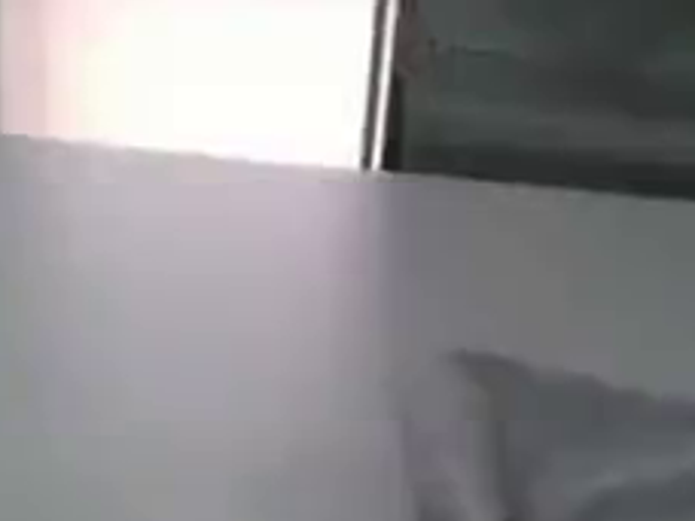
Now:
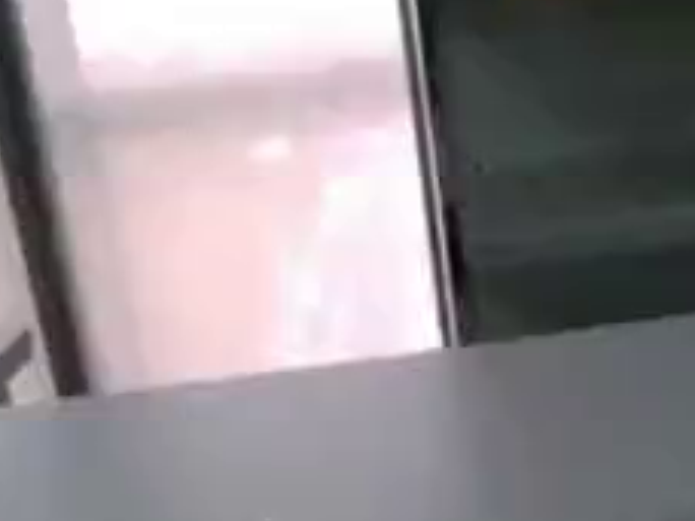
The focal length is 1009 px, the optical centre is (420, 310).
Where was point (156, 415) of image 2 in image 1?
[77, 164]
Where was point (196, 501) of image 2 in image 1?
[108, 238]
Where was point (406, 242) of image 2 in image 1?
[341, 105]
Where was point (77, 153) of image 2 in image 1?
out of view
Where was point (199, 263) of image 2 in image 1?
[125, 76]
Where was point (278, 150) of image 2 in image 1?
out of view
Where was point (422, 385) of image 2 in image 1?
[350, 194]
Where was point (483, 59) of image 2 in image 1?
out of view
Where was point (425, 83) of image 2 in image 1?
out of view
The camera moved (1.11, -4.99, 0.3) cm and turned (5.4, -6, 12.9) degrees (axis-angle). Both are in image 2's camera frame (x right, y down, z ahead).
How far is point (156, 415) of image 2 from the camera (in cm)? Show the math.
Same point in image 1: (77, 164)
Lens distortion: small
Corrected for the turn = (77, 164) rotated by (-5.4, 6, -12.9) degrees = (180, 328)
Parallax in y = 328 − 415 = -87 px
Pixels from centre = 328 − 310 = 18 px
Depth = (focal length × move down − pixels from centre × move ahead) ÷ parallax = (1009 × (-4.99) − 18 × 0.3) ÷ (-87) = (-5034.91 − 5.4) ÷ (-87) = -5040.31 ÷ (-87) = 57.9 cm
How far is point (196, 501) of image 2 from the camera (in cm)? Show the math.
Same point in image 1: (108, 238)
Lens distortion: small
Corrected for the turn = (108, 238) rotated by (-5.4, 6, -12.9) degrees = (222, 391)
Parallax in y = 391 − 501 = -110 px
Pixels from centre = 391 − 310 = 81 px
Depth = (focal length × move down − pixels from centre × move ahead) ÷ parallax = (1009 × (-4.99) − 81 × 0.3) ÷ (-110) = (-5034.91 − 24.3) ÷ (-110) = -5059.21 ÷ (-110) = 46.0 cm
